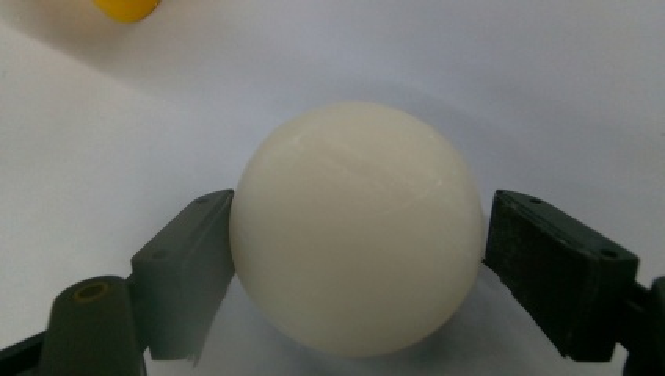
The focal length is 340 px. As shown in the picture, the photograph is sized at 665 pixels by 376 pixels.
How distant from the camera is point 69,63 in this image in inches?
5.43

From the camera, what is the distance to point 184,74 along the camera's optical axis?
0.432 feet

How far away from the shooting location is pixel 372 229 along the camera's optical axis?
72 millimetres

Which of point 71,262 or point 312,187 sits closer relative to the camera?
point 312,187

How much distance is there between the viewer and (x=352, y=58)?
0.409 feet

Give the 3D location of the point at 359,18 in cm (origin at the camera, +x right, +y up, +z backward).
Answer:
(1.1, 6.4, -12.6)

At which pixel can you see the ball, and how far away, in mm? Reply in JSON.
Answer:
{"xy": [353, 227], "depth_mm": 72}

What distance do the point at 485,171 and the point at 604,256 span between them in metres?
0.056

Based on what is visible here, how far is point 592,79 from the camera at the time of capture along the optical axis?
114 mm

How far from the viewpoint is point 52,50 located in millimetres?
140

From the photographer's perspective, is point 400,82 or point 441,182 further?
point 400,82

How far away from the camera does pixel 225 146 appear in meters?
0.126

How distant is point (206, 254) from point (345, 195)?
3.4 cm

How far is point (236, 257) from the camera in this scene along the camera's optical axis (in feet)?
0.273

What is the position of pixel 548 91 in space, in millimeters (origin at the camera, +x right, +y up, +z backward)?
(74, 33, -115)

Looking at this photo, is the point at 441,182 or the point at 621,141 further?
the point at 621,141

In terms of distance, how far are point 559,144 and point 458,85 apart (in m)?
0.039

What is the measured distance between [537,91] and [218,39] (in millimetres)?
118
